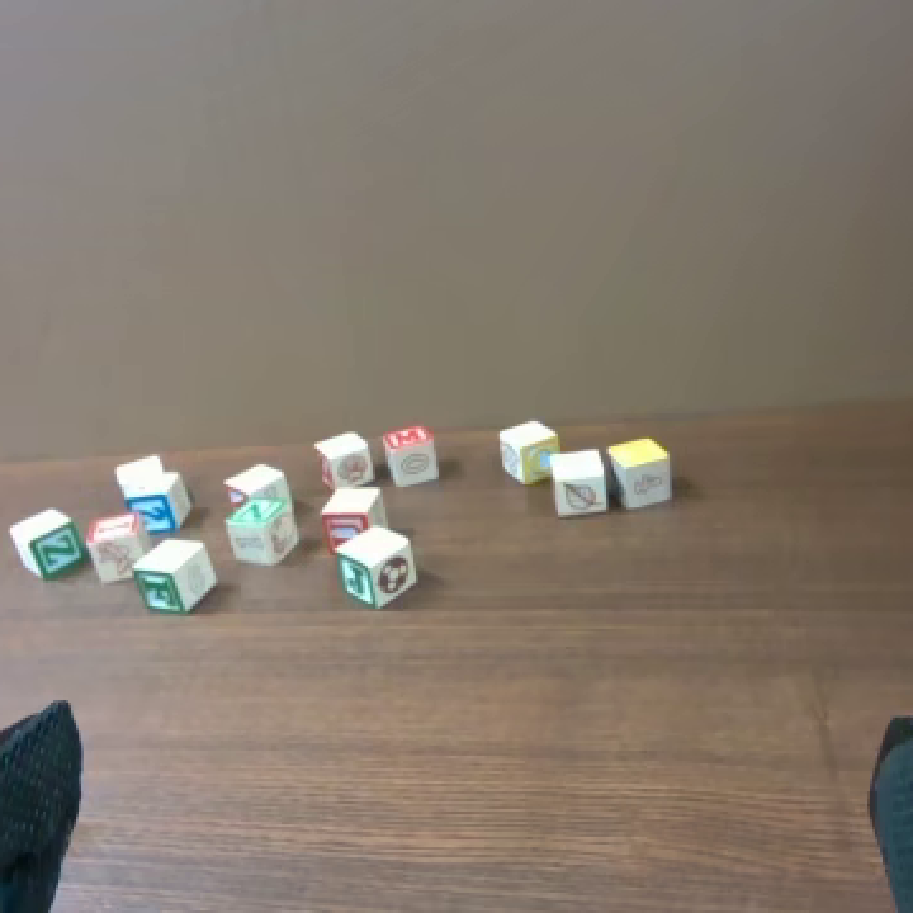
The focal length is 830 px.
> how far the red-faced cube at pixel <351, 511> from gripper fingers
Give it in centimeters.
~40.2 cm
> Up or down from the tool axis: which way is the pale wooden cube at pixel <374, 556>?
down
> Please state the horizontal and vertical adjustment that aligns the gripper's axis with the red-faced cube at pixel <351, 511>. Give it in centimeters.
left 7.7 cm / down 16.3 cm
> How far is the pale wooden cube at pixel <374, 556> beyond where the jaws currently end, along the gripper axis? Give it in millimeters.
~308 mm
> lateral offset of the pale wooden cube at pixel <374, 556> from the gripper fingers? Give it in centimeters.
left 5.7 cm
